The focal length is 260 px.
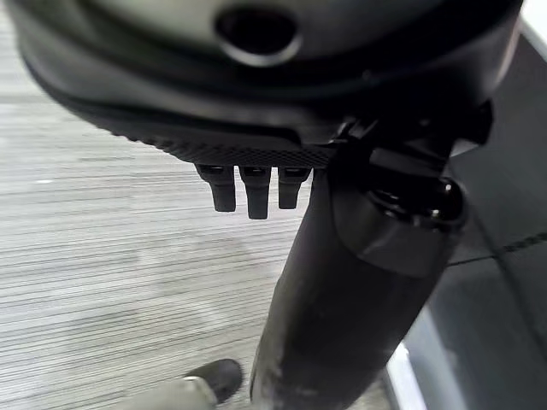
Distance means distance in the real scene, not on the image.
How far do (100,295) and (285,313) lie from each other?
566mm

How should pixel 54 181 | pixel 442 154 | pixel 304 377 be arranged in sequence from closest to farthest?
pixel 442 154 < pixel 304 377 < pixel 54 181

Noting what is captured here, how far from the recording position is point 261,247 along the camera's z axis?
1.989ft

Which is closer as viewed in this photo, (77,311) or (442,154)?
(442,154)

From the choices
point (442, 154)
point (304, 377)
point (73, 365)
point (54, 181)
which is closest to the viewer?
point (442, 154)

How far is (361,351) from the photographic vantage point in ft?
0.234

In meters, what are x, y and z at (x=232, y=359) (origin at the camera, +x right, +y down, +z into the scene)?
(-0.103, 0.280, 0.502)

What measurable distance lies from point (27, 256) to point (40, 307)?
0.107 meters

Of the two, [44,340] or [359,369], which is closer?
[359,369]

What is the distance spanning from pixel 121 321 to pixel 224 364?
0.210 metres

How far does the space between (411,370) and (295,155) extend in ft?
1.661

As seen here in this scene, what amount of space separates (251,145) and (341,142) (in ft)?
0.075

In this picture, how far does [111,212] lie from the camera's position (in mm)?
566

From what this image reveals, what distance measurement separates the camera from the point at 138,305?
506 mm

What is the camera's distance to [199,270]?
55.5 centimetres

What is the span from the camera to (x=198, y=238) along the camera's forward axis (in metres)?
0.582

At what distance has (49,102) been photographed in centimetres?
63.9

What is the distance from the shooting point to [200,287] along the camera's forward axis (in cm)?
54.2

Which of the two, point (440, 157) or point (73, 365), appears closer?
point (440, 157)

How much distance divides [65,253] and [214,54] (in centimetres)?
64.2

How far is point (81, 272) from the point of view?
0.507 meters

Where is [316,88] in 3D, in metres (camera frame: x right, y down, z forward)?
(0.006, -0.025, 0.051)

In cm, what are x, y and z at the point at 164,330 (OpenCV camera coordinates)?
(-23.3, 22.3, 49.8)
